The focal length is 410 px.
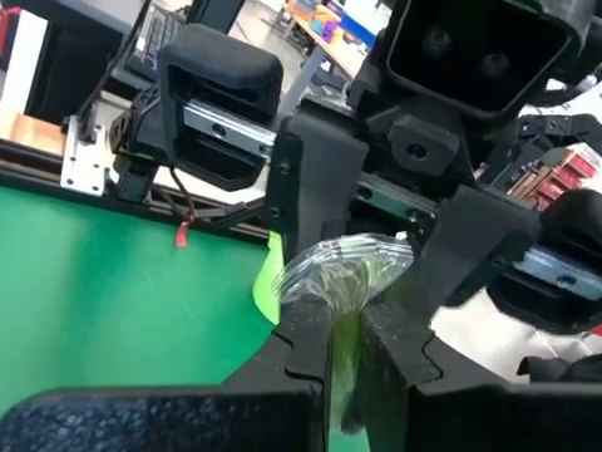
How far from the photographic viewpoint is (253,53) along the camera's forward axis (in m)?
0.14

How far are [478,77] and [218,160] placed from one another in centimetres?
10.5

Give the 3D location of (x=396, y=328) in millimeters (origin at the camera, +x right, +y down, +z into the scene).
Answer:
(18, 19, 77)

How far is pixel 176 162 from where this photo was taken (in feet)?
0.57

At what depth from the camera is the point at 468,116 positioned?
139 mm

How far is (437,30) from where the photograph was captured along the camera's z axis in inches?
4.78

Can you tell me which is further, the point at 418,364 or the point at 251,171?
the point at 251,171

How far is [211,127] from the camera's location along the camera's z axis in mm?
157

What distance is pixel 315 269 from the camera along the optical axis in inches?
4.14

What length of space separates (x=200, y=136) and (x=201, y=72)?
40 mm

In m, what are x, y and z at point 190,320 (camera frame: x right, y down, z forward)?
(-0.132, 0.113, 0.483)

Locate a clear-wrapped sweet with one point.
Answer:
[345, 269]

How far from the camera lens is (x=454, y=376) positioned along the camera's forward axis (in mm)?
60

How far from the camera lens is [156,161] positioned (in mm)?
534

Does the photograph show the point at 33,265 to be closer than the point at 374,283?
No

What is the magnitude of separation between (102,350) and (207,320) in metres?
0.13

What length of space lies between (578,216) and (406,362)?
0.336 ft

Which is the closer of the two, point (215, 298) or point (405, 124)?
point (405, 124)
